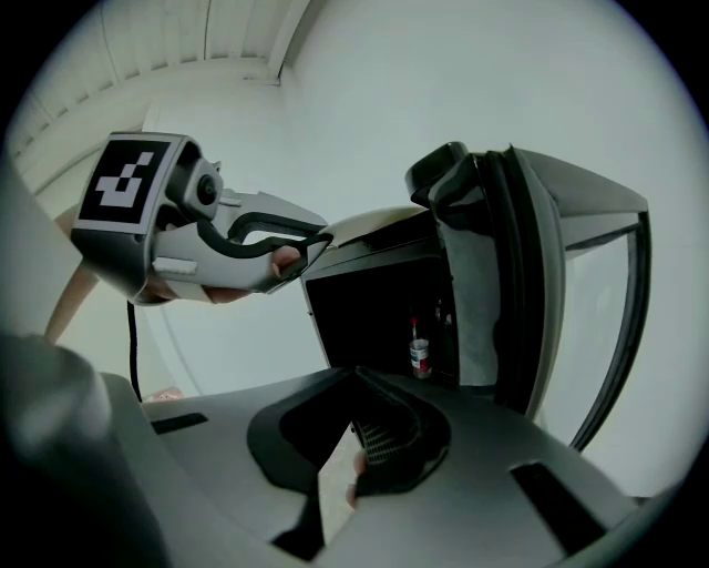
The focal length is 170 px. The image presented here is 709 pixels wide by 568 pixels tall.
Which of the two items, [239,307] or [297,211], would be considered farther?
[239,307]

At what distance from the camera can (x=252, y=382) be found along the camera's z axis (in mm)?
739

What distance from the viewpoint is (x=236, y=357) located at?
0.712 meters

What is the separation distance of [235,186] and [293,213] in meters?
0.937

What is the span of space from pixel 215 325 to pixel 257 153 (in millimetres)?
989

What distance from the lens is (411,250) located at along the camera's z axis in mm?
129

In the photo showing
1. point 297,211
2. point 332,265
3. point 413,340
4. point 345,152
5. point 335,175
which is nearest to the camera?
point 297,211

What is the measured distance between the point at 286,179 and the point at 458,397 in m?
1.138

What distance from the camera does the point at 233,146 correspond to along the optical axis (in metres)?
0.680

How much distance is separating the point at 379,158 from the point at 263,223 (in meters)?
0.563

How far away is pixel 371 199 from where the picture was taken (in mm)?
582

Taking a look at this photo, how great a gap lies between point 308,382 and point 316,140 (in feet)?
3.507

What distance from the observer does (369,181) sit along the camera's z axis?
564mm

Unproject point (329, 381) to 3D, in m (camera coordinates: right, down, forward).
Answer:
(-0.014, 0.053, 0.084)

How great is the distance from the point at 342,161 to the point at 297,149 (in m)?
0.531

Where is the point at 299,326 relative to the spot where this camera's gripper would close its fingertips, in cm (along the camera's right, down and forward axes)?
(-29.7, 17.8, 78.7)

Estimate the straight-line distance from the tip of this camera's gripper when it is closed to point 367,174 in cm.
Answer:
65.5

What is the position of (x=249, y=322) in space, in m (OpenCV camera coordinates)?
(-0.530, 0.188, 0.759)

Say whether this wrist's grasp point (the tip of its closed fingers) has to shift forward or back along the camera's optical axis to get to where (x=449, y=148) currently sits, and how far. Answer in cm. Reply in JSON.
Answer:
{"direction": "back", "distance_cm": 5.3}

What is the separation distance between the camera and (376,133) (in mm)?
468

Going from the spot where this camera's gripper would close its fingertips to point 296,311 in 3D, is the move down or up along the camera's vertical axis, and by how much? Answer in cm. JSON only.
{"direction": "down", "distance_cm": 9.0}

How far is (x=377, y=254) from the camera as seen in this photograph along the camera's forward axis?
0.161 m

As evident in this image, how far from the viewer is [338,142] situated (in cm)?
61.7

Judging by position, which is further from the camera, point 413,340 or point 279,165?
point 279,165

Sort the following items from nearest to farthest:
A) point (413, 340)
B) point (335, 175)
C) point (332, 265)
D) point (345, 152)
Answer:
point (332, 265) < point (413, 340) < point (345, 152) < point (335, 175)

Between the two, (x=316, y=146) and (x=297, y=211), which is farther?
(x=316, y=146)

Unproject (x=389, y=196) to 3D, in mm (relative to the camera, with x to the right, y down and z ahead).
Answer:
(120, -301, 523)
